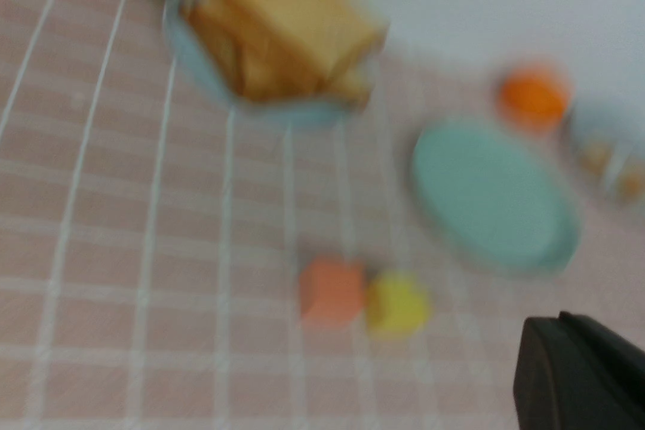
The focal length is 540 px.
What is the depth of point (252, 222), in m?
0.381
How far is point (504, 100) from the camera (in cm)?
62.9
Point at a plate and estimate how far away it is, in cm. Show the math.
Pixel: (494, 200)
Endpoints: (416, 145), (574, 252)
Apparent size = √((574 - 416)² + (252 - 145)²) = 191 px
Physical size ≈ 18.7 cm
Depth = focal length · physical size / apparent size = 540 · 18.7 / 191 = 52.9 cm
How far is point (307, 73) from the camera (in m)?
0.428
